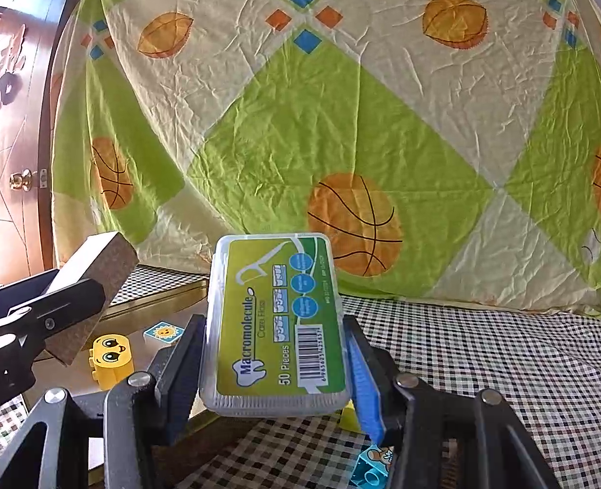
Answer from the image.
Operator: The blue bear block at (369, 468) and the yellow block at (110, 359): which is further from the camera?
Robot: That's the yellow block.
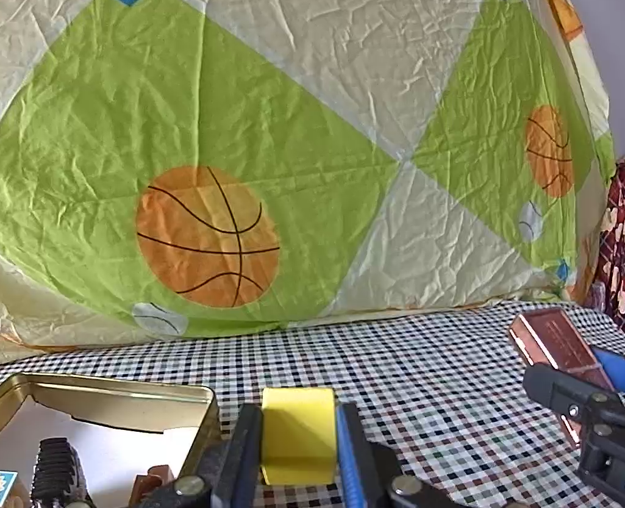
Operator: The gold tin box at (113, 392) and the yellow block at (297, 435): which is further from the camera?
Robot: That's the gold tin box.
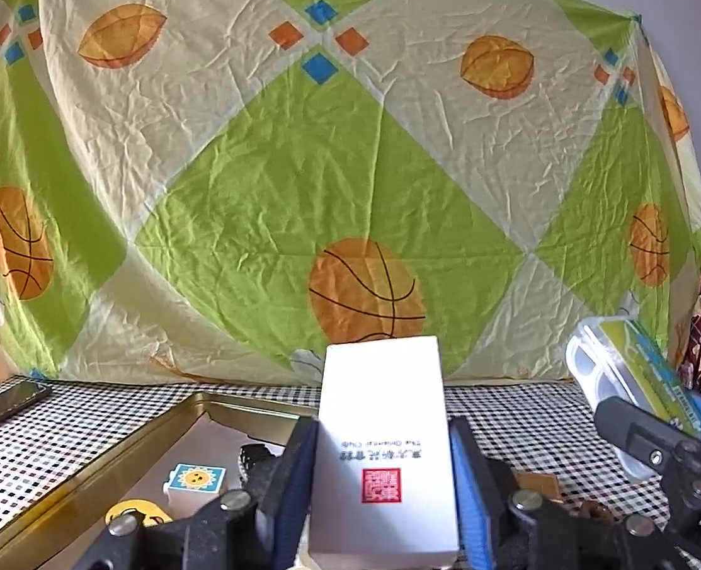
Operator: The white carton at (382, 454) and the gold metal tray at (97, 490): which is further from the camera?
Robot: That's the gold metal tray.
